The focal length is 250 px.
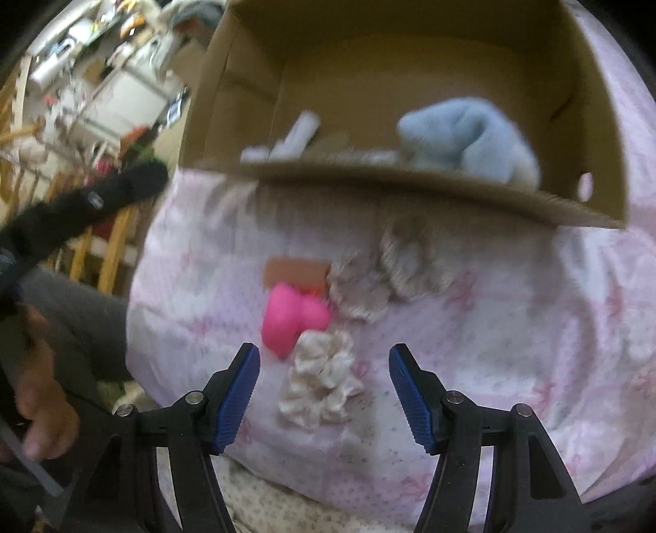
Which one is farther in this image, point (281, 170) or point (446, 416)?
point (281, 170)

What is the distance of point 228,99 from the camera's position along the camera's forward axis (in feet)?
0.54

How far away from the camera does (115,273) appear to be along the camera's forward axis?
39.76 inches

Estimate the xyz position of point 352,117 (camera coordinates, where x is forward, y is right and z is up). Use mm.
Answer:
(185, 23, 145)

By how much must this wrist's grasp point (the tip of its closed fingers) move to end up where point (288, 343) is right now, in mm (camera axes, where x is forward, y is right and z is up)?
(23, -25, 0)

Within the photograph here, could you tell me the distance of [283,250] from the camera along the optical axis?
19.3cm

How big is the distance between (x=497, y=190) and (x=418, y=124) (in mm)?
59

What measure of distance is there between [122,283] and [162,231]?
1.36 m

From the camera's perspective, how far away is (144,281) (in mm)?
244

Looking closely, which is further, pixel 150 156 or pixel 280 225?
pixel 150 156

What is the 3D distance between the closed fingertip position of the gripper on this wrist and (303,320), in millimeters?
31

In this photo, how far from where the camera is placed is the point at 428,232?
0.489 feet

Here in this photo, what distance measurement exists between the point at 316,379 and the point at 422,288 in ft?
0.27

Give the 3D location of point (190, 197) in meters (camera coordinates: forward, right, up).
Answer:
(0.248, -0.156, 0.099)

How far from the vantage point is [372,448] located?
0.13m

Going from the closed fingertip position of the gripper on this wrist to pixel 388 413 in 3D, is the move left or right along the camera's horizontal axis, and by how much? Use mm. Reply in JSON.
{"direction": "right", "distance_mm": 37}

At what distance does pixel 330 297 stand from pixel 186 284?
15.7 cm

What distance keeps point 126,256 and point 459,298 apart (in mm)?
1593

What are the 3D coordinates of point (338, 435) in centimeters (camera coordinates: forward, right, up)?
(13.7, 0.8, -9.4)

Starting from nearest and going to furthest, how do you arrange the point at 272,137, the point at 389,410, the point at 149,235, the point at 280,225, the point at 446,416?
the point at 446,416 < the point at 389,410 < the point at 280,225 < the point at 272,137 < the point at 149,235

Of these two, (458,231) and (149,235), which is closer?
(458,231)

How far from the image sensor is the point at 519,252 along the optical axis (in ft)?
0.41

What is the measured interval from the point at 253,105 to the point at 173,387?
0.28 meters

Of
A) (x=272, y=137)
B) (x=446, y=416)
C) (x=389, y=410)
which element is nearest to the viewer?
(x=446, y=416)

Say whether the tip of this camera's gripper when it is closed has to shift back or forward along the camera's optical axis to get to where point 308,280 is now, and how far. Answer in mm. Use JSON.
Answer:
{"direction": "forward", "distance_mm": 42}

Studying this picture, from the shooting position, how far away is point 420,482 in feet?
0.37

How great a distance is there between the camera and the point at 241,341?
0.605 ft
